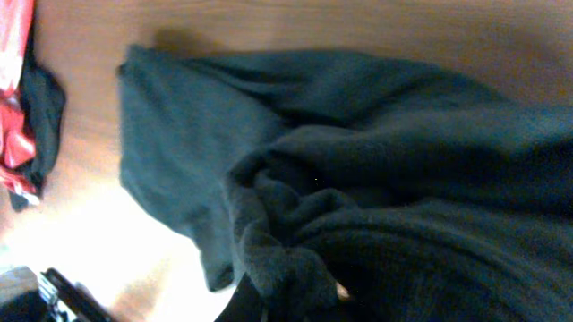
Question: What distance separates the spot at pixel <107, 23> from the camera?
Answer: I'd estimate 35.1 cm.

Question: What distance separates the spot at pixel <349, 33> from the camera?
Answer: I'd estimate 20.3 cm.

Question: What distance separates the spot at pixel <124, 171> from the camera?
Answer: I'd estimate 32.1 cm.

